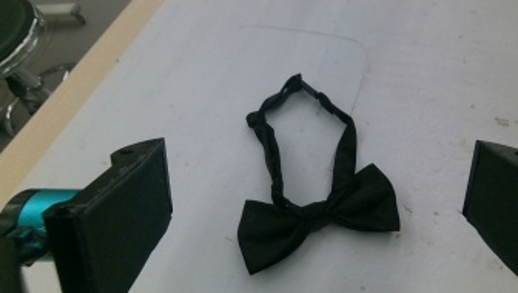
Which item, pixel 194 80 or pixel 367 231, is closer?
pixel 367 231

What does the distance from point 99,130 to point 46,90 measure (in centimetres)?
95.6

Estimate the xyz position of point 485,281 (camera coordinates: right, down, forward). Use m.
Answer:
(0.124, 0.074, 0.175)

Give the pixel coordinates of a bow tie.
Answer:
(319, 215)

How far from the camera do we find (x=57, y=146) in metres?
0.309

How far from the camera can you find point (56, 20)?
1612 mm

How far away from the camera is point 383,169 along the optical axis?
221 mm

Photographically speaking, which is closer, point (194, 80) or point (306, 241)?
point (306, 241)

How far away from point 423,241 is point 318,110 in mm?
118

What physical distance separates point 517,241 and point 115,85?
1.103ft

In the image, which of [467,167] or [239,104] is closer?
[467,167]

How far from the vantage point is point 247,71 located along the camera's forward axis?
0.296 meters

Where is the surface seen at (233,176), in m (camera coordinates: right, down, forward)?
(-0.018, 0.022, 0.248)

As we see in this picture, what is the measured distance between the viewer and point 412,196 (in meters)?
0.207

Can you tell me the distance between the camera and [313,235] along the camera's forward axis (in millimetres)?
213

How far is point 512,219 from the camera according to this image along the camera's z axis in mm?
63

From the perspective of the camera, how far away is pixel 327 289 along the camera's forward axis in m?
0.195

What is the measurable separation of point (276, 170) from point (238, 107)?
7.8cm
